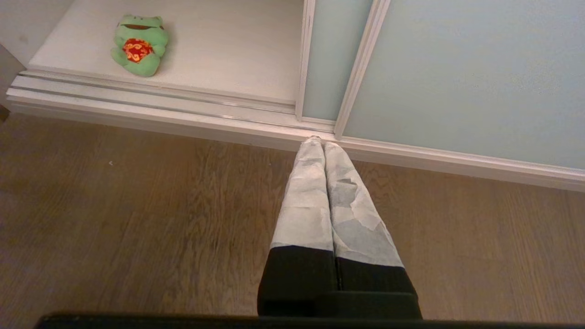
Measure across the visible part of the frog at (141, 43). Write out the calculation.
Real size ~ 12.5 cm
Opposite edges: (114, 37), (165, 49)
Size in pixels = sqrt((165 - 114)**2 + (49 - 37)**2) = 52 px
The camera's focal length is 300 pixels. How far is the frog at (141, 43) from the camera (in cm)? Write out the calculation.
Depth = focal length * real size / size in pixels = 300 * 12.5 / 52 = 72.1 cm
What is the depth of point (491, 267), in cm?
69.3
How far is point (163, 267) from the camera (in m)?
0.641
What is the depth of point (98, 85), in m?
0.757
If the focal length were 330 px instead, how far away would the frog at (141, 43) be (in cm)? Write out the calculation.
Depth = focal length * real size / size in pixels = 330 * 12.5 / 52 = 79.3 cm
